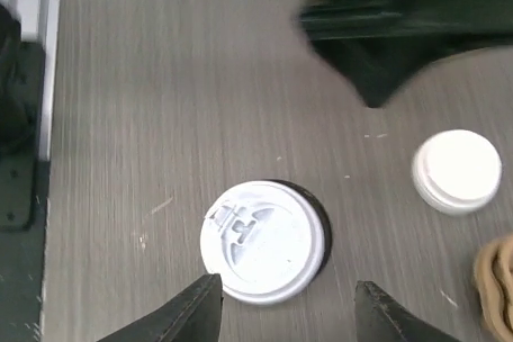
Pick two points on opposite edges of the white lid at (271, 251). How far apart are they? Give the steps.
Physical span ~ 8.9 cm
Endpoints: (218, 198), (305, 285)
Span in pixels = sqrt((305 - 218)**2 + (285 - 198)**2) = 123 px
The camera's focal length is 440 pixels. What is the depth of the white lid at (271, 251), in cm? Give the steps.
Distance = focal length * physical span / span in pixels = 440 * 8.9 / 123 = 31.8 cm
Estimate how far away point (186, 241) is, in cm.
40.9
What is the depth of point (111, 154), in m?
0.422
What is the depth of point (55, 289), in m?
0.376
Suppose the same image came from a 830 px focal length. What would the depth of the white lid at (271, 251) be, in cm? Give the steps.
Distance = focal length * physical span / span in pixels = 830 * 8.9 / 123 = 60.1 cm
